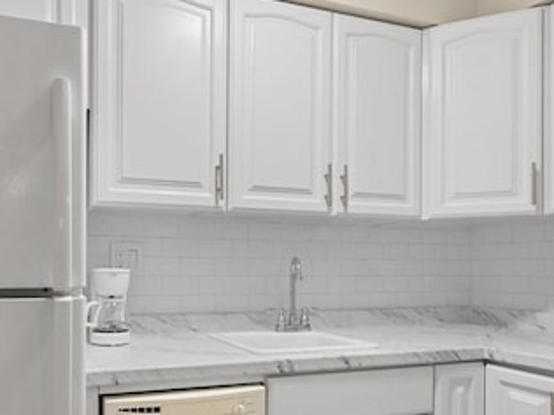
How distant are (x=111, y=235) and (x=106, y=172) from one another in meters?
0.38

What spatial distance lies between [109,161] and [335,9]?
1094mm

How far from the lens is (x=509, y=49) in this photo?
2365 mm

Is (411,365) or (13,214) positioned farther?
(411,365)

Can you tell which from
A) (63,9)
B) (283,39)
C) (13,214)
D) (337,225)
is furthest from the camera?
(337,225)

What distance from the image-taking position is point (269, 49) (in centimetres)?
215

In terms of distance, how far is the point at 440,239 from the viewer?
9.37ft

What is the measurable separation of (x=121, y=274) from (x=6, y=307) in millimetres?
945

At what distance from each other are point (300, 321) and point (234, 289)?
12.1 inches

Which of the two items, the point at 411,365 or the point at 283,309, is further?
the point at 283,309

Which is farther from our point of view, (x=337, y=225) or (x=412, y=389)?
(x=337, y=225)

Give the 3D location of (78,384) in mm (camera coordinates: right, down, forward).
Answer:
(-369, 327, 963)

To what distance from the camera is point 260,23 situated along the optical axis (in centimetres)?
214

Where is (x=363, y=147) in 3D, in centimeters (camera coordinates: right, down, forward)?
(33, -23, 232)

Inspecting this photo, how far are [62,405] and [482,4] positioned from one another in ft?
7.96

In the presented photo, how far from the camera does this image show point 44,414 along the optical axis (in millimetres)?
929

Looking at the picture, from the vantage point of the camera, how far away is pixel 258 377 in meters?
1.57

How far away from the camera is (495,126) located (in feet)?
7.69

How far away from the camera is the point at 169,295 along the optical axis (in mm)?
2190

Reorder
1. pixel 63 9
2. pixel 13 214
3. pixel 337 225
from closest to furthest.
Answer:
1. pixel 13 214
2. pixel 63 9
3. pixel 337 225

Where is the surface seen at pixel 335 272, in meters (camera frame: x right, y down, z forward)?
(0.26, 0.30, 2.57)

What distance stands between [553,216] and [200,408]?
5.29ft

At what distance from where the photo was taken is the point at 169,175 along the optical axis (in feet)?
6.27
